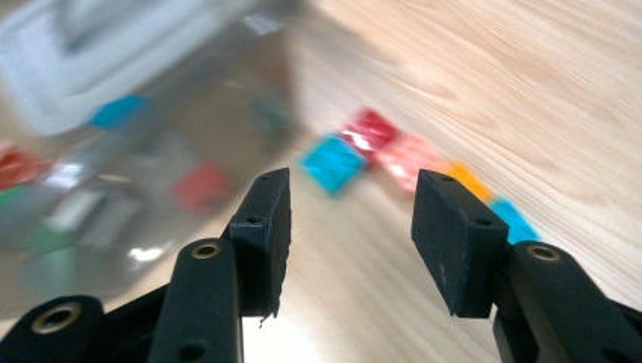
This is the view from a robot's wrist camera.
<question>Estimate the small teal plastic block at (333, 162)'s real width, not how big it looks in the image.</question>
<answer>3.4 cm</answer>
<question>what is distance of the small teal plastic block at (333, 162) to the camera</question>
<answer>21.8 cm</answer>
